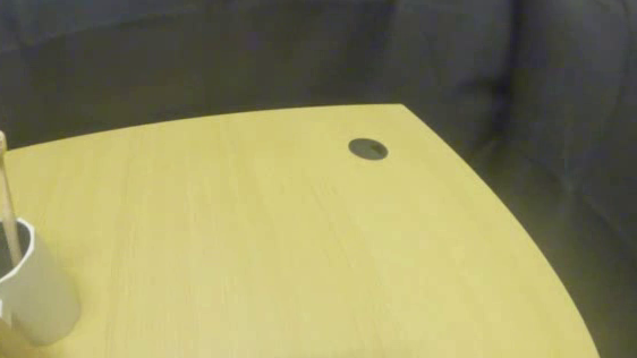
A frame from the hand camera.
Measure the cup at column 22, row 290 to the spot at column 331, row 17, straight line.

Measured in 3D, the distance from the cup at column 22, row 290 to the spot at column 331, row 17 is 60.2 centimetres.

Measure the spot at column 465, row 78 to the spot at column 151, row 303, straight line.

Measured in 3D, the distance from the spot at column 465, row 78 to the spot at column 151, row 303 is 70.6 centimetres.

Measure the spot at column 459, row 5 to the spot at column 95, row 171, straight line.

Measured in 3D, the distance from the spot at column 459, row 5 to the spot at column 95, row 171 is 71.4 centimetres.

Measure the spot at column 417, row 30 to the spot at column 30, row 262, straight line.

Measured in 3D, the distance from the spot at column 417, row 30 to the spot at column 30, row 262 is 68.7 centimetres.

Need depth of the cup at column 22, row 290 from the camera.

From the lens, the cup at column 22, row 290 is about 18.2 centimetres away.

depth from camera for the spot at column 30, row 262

The spot at column 30, row 262 has a depth from the camera of 19.2 centimetres.

